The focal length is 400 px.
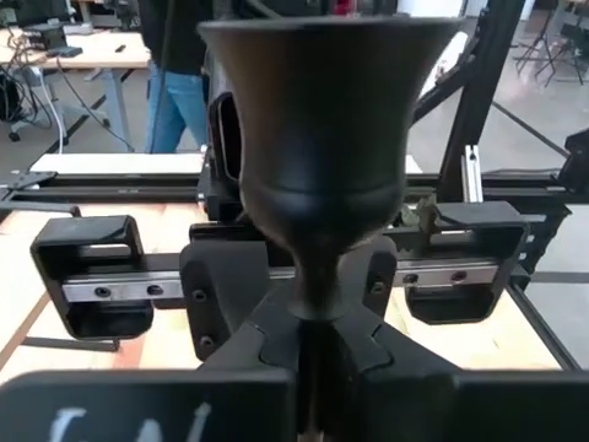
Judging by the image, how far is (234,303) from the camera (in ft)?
0.429

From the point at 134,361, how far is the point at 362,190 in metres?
0.413

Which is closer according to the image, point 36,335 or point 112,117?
point 36,335

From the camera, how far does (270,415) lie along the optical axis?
36mm

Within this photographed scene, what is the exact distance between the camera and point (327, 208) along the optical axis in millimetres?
68

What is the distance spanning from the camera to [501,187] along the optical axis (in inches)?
28.86

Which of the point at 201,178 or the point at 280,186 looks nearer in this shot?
the point at 280,186

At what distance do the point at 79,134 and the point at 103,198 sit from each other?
2.534 m

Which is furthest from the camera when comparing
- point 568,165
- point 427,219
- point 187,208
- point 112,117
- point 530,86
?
point 530,86

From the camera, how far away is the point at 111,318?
0.561 ft

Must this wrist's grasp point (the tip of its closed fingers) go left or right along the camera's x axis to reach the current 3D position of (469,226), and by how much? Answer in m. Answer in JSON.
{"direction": "right", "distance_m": 0.063}

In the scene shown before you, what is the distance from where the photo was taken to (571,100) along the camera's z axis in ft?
12.506

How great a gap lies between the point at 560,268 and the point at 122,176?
6.552 ft

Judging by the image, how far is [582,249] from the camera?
2050 mm

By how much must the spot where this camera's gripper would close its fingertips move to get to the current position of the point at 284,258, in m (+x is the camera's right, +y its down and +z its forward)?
(-0.007, -0.005, 0.049)

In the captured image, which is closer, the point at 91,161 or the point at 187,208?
the point at 187,208

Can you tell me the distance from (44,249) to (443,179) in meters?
0.643

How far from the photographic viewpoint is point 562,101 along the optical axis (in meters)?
3.768

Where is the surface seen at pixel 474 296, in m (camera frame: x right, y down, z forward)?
(0.080, 0.034, 0.183)

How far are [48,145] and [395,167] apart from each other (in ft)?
10.355

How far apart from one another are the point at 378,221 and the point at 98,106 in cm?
349.3

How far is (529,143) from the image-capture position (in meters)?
3.005

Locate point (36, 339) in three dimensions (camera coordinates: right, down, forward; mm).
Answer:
(-286, 131, 416)

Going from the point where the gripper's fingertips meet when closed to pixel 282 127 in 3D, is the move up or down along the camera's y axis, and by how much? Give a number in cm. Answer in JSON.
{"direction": "up", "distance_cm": 3.5}

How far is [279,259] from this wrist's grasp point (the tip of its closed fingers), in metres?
0.049

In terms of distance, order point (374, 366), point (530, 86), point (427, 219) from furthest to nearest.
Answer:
point (530, 86), point (427, 219), point (374, 366)

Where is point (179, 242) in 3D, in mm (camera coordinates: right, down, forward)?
(-169, 31, 574)
